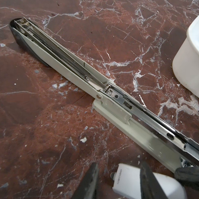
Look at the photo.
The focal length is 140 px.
Is the spot at pixel [10, 102] less than 0.095 metres from the camera?
(1) No (2) Yes
(1) No
Is the spot at pixel [153, 59] less than 0.12 metres from the camera?
(1) No (2) Yes
(1) No
Of the small white stapler located at [126, 179] and the spot at pixel [117, 87], which is a longer way from the camera?
(1) the small white stapler located at [126, 179] (2) the spot at pixel [117, 87]
(2) the spot at pixel [117, 87]
Figure out the depth difference between the spot at pixel [116, 131] and the closer spot at pixel [118, 170]
(1) 0.04 metres (2) 0.06 metres (3) 0.12 metres (4) 0.08 metres
(1) 0.04 metres
From this vantage point, how far off is the spot at pixel [89, 71]?
(1) 0.17 metres (2) 0.11 metres (3) 0.05 metres (4) 0.07 metres
(1) 0.17 metres
